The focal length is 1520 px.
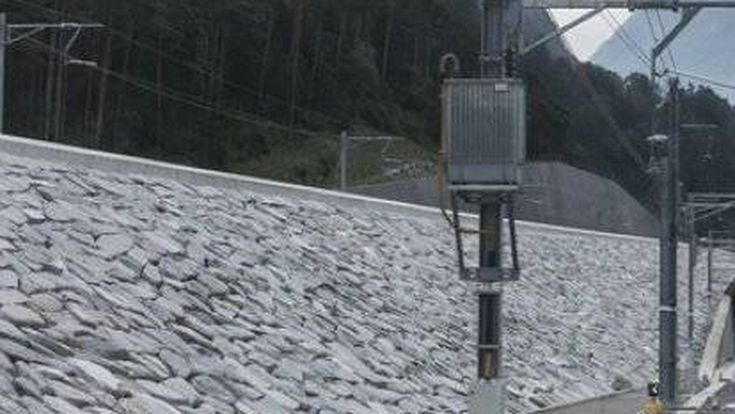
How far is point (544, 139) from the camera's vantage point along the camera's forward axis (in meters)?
78.2

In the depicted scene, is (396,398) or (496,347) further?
(396,398)

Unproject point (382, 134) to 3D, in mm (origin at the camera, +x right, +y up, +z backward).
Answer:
(730, 3483, -72796)

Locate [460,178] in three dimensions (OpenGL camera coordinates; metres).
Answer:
(0.81, 0.25, -13.17)

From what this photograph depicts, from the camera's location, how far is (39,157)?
2475 centimetres

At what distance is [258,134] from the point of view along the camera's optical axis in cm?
6176

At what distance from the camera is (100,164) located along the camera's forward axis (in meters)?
26.1

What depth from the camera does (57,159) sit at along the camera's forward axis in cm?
2508

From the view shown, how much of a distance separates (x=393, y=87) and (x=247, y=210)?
45621 mm

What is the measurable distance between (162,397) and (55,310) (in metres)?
2.00

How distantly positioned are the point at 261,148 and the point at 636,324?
55.5 feet

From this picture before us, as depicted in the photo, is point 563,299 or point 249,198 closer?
point 249,198

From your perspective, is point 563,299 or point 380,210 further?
point 563,299

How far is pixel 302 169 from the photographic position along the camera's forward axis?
6208 cm

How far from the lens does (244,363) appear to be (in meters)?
23.2

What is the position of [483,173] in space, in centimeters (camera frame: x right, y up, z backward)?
(101, 29, -1313)

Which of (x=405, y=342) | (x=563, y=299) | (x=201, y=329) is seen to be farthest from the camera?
(x=563, y=299)

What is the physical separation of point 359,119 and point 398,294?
40.8m

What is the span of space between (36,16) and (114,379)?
121ft

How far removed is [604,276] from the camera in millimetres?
57920

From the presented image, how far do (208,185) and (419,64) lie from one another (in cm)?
5102

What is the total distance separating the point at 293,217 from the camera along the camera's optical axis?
32.1 metres

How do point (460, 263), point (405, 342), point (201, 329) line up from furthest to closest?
point (405, 342) > point (201, 329) > point (460, 263)
